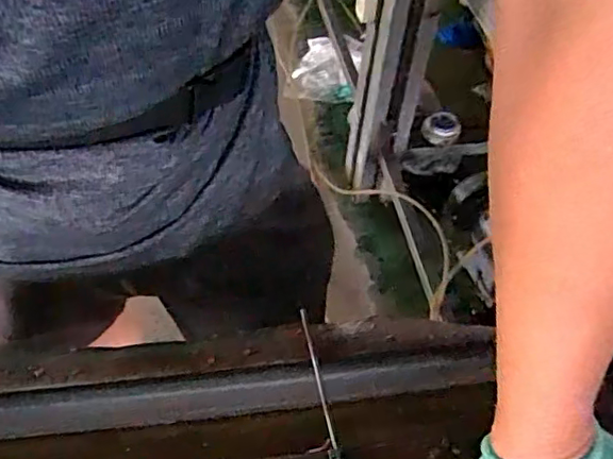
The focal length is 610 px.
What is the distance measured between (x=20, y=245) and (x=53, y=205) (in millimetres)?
67

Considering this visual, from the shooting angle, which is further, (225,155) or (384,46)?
(384,46)

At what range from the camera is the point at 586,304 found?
276 millimetres

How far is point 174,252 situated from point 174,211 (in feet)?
0.179

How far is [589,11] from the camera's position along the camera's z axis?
0.218 metres

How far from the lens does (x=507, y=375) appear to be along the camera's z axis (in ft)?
1.081

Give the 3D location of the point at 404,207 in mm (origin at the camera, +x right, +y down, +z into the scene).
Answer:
(216, -48, 1374)

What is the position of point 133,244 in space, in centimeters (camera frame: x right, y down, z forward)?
(-13.6, 1.2, 47.1)

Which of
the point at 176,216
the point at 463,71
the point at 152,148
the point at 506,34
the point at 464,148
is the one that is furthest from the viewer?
the point at 463,71

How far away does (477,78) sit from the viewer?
2091mm

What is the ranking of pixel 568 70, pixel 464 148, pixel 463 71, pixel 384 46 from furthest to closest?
pixel 463 71, pixel 464 148, pixel 384 46, pixel 568 70

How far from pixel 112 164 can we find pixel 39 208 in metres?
0.061

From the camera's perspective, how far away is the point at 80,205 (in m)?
0.404

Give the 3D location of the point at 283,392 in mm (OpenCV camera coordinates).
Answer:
(-20, 137, 507)

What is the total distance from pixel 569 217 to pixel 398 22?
107.0cm

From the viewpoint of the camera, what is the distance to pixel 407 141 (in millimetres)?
1485

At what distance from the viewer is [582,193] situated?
0.246m

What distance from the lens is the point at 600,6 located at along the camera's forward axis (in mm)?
215

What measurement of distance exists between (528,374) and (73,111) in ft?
0.931

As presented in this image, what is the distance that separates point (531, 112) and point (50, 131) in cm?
27.3

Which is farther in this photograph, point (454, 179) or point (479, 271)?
point (454, 179)

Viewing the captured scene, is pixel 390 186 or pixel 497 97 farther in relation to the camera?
pixel 390 186

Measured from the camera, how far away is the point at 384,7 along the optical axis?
1.236 meters
